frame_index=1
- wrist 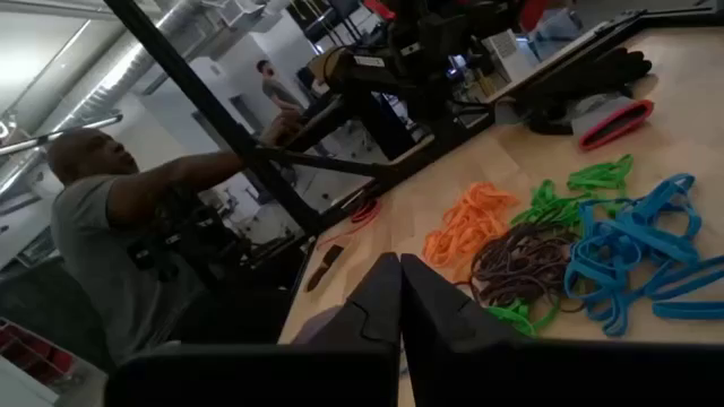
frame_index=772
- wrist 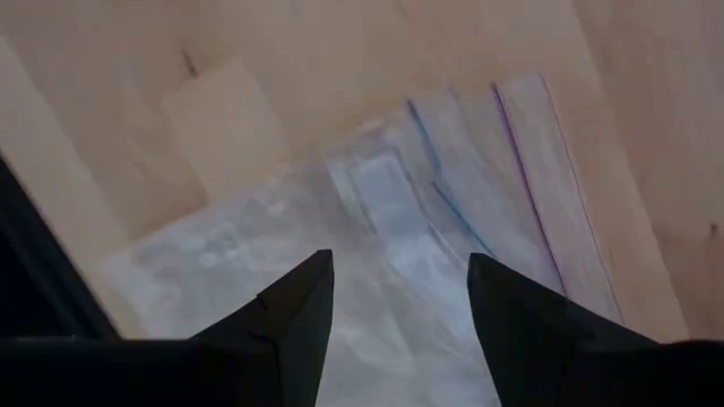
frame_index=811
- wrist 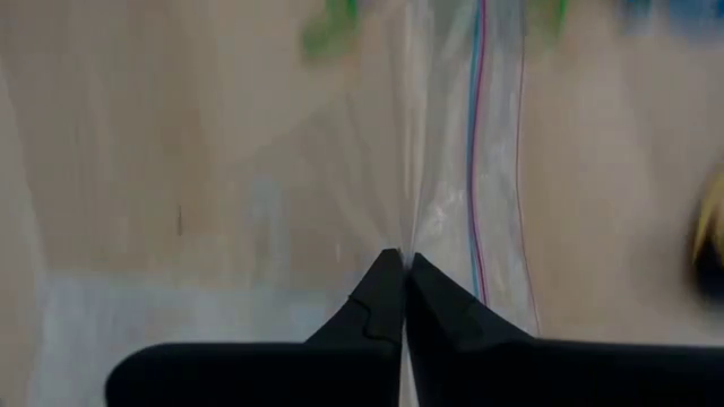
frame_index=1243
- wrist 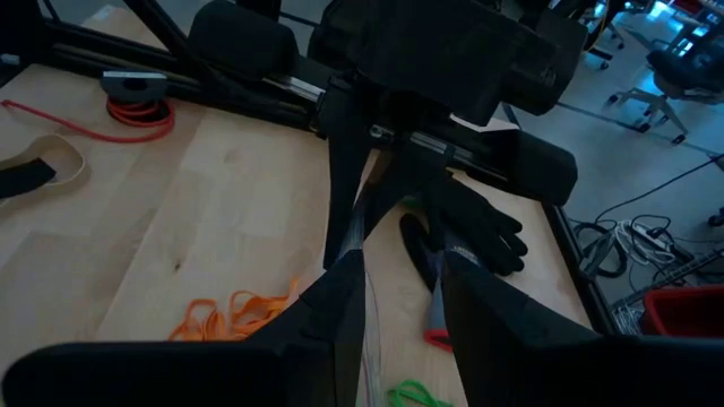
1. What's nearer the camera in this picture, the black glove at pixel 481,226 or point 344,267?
point 344,267
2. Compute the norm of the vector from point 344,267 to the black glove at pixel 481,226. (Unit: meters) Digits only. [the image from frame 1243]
0.398
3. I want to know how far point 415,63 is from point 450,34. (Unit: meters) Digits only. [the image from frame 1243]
0.014
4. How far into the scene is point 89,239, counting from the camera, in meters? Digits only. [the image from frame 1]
0.762
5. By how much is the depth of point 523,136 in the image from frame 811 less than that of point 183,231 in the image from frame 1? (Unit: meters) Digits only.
0.515
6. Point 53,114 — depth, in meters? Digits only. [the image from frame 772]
0.157
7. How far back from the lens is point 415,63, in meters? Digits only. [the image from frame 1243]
0.118
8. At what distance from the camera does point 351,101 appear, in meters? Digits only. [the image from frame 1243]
0.167
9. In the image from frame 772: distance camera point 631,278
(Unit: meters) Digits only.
0.160
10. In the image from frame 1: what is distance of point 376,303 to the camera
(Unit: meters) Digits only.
0.071
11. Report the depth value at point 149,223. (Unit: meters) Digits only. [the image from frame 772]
0.162
